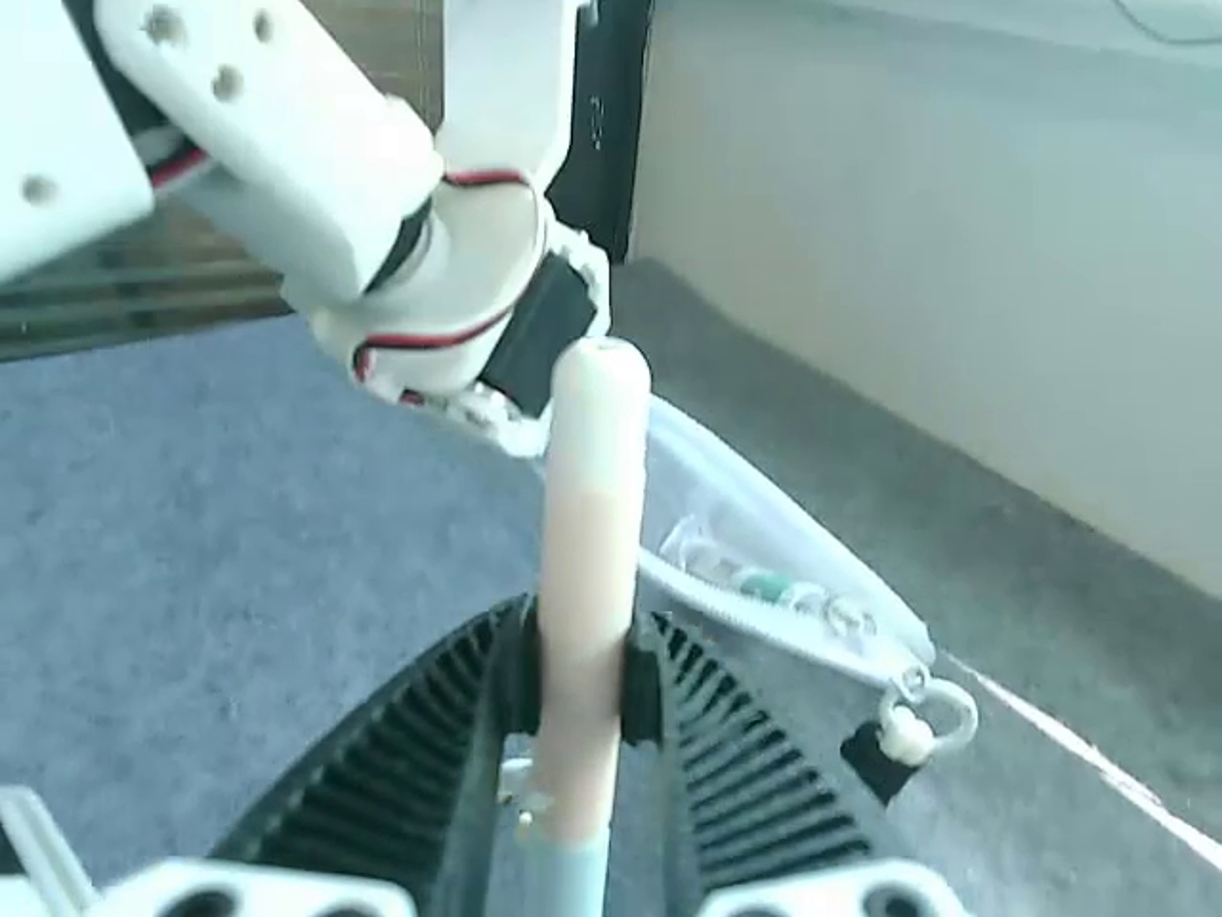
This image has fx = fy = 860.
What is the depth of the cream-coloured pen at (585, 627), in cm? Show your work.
Real span ≈ 1.2 cm
Opposite edges: (538, 623), (629, 632)
Span in the image = √((629 - 538)² + (632 - 623)²) = 91 px
Distance = focal length · real span / span in the image = 860 · 1.2 / 91 = 11.3 cm
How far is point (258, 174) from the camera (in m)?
0.13
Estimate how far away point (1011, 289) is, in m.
0.50
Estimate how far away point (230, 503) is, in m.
0.44
